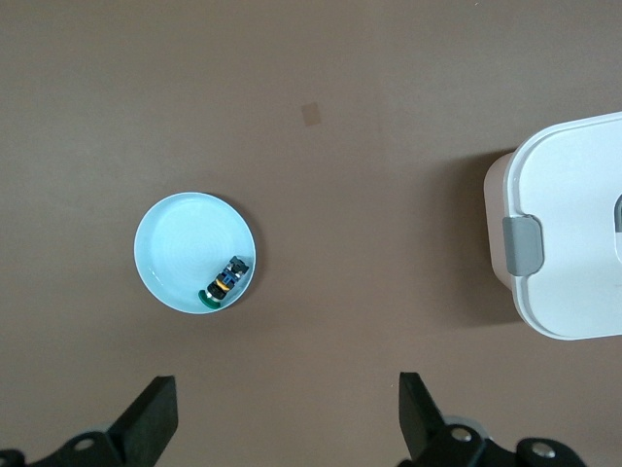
What's the distance to point (339,129) from the camera position (metres)?

0.538 m

What's the distance to point (592,64) from the camera position (metres)?

0.507 m

What's the distance to point (51,415) from the camera position (metres)?

0.636 m

